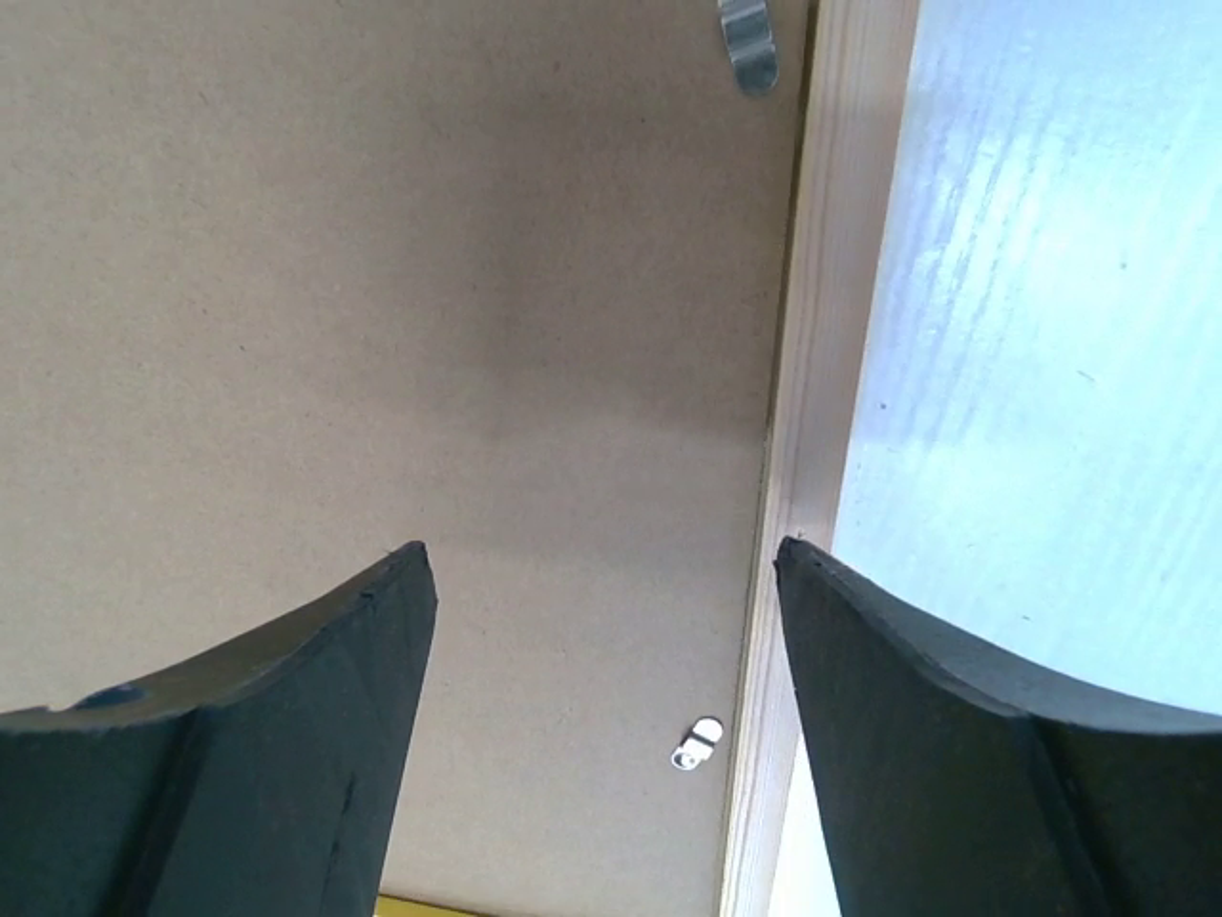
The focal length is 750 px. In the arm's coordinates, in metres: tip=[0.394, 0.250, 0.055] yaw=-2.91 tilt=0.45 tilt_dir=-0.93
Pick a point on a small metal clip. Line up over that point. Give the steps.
Small metal clip: pixel (701, 740)
Where the gripper would land: (637, 472)
Error right in the image ~ 0.019 m
Error up in the image ~ -0.088 m
Image right, in the arm's axes = (cos(yaw), sin(yaw)) = (cos(-2.91), sin(-2.91)) = (-0.973, -0.230)
Image up, in the arm's axes = (-sin(yaw), cos(yaw)) = (0.230, -0.973)
Move = error right * image right + error up * image up = 0.019 * (-0.973, -0.230) + (-0.088) * (0.230, -0.973) = (-0.039, 0.081) m
Target = tip + move = (0.394, 0.250) + (-0.039, 0.081) = (0.355, 0.331) m
Distance to move = sqrt((-0.039)**2 + 0.081**2) = 0.090 m
Lined up to begin with (within 0.02 m)? 0.090 >= 0.02, so no
